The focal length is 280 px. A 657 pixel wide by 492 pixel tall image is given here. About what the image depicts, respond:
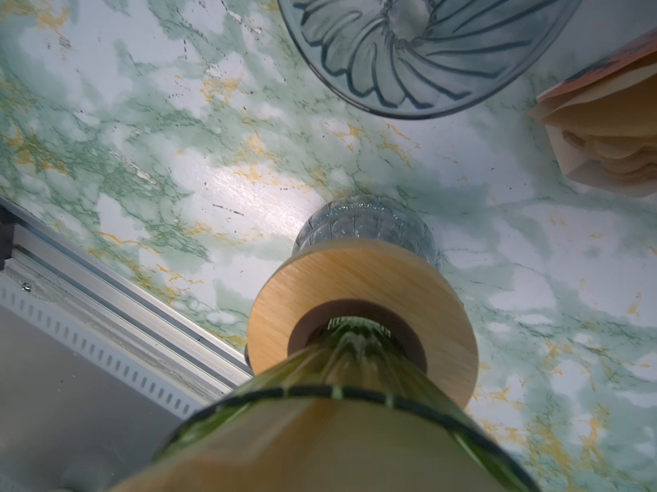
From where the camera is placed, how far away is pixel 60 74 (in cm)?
22.5

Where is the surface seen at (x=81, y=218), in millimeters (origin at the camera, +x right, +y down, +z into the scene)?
(-229, -25, 268)

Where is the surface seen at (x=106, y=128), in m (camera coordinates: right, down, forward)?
(-0.179, -0.090, 0.232)

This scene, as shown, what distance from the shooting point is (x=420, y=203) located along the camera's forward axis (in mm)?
195

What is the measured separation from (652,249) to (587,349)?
0.265 ft

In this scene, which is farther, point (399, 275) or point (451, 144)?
point (451, 144)

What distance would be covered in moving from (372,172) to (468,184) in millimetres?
66

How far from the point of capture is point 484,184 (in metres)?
0.18

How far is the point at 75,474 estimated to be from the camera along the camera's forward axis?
0.41 meters

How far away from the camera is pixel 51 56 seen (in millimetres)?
222

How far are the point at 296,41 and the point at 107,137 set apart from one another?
21.4 centimetres

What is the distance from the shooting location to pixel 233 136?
0.21m

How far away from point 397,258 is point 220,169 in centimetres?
17.5

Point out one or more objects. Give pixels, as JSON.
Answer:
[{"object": "wooden ring", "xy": [361, 281]}, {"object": "glass mug", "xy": [366, 226]}, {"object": "dripper", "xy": [352, 366]}]

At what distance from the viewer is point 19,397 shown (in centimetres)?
38.2

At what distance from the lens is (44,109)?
0.24 m

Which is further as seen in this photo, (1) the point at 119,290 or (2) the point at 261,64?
(1) the point at 119,290

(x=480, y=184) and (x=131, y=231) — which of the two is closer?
(x=480, y=184)
